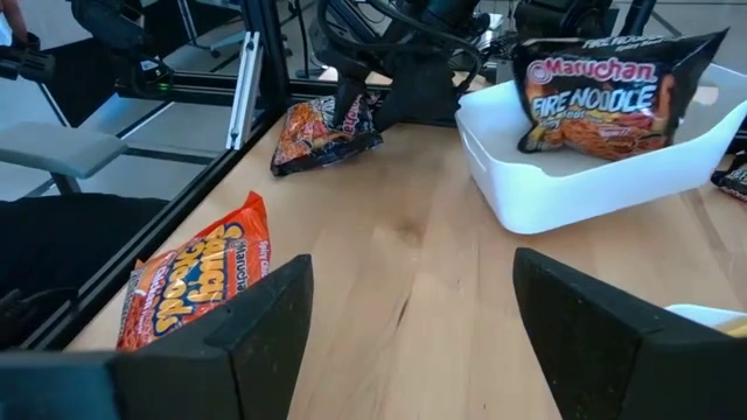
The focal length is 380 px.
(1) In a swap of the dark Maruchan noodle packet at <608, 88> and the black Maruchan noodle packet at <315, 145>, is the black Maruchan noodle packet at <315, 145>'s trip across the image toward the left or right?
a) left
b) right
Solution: b
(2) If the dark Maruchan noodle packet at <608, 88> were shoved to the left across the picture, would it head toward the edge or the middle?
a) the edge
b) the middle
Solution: b
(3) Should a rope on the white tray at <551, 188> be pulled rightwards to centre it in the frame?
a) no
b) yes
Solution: a
